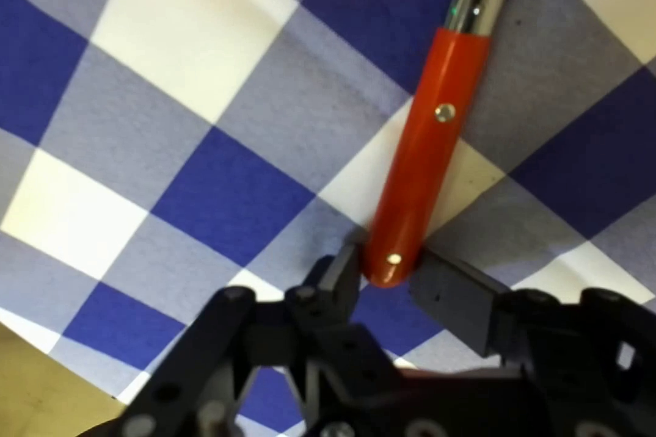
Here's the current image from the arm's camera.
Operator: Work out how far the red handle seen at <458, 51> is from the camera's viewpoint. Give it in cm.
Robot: 12 centimetres
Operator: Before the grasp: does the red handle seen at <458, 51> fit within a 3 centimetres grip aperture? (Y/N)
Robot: Y
